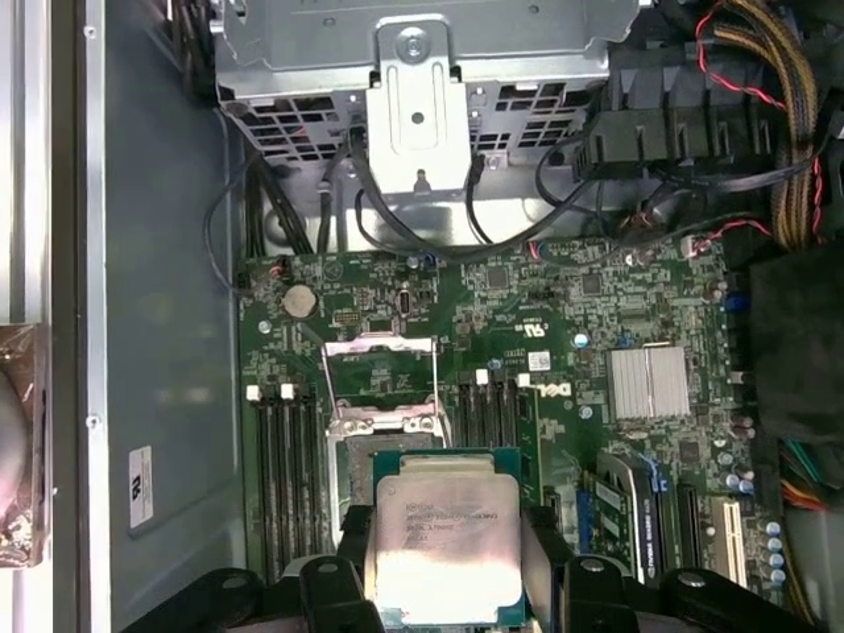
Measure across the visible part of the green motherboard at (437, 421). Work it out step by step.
Actual span ≈ 30.0 cm
Edge pixels: (243, 421), (733, 421)
Span in the image = 733 − 243 = 490 px
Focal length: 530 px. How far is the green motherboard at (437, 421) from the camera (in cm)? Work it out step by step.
Depth = focal length × actual span / span in the image = 530 × 30.0 / 490 = 32.4 cm
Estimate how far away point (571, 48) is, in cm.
25.2
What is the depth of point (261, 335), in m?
0.33
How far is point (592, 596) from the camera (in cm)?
9.8
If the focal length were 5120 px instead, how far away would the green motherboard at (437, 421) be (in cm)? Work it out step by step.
Depth = focal length × actual span / span in the image = 5120 × 30.0 / 490 = 313.5 cm
